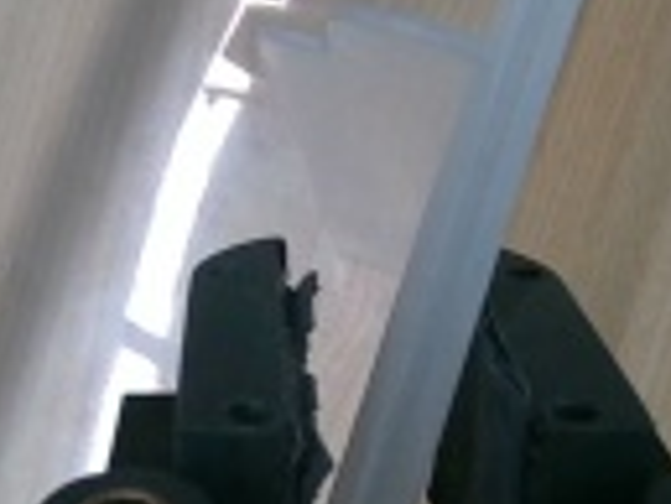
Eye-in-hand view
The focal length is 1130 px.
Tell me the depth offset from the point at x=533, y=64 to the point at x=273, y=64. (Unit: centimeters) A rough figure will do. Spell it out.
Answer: ten centimetres
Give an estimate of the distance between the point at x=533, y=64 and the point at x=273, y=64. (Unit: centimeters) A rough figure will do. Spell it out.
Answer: ten centimetres
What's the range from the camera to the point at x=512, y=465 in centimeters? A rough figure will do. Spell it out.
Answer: eight centimetres
